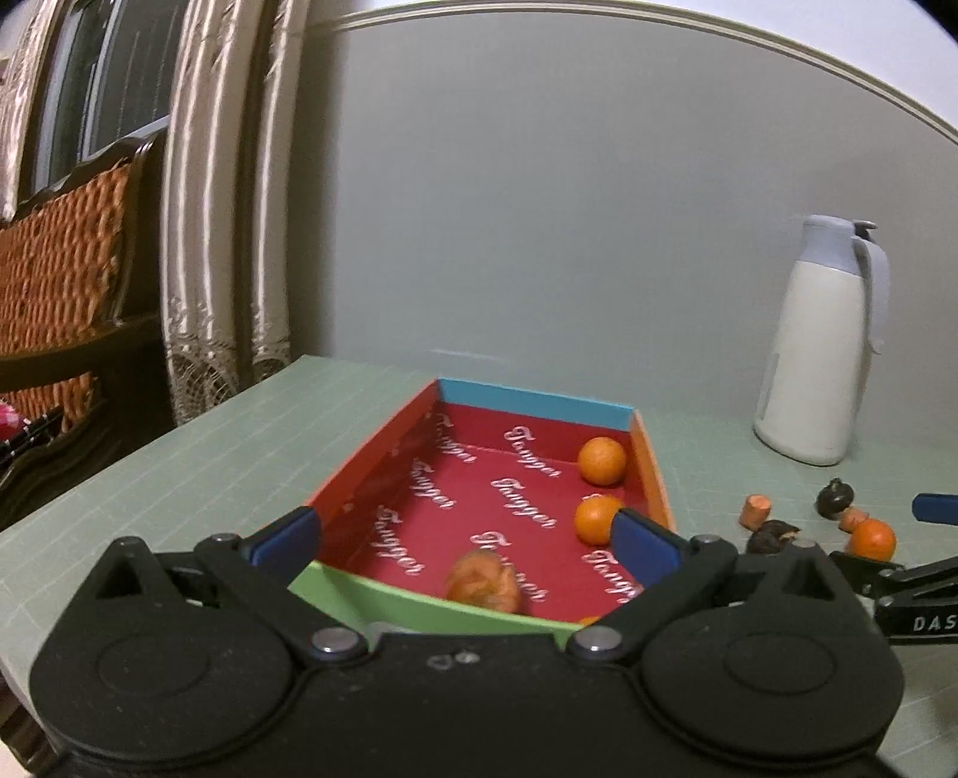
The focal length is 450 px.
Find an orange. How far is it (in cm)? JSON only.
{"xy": [600, 458], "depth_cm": 32.0}
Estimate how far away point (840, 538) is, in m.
0.26
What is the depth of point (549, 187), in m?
0.51
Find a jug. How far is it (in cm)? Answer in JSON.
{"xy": [836, 295], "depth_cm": 32.2}
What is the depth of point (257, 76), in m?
0.44
